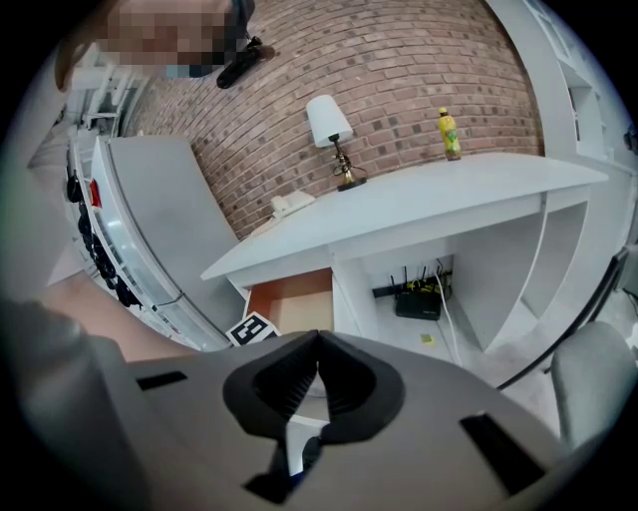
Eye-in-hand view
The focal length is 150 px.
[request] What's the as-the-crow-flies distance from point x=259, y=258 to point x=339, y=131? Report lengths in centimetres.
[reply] 51.9 cm
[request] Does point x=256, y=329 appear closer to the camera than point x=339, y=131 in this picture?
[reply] Yes
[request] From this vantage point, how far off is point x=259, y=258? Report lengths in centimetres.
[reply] 24.8 cm
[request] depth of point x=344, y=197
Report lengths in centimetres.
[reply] 44.8 cm
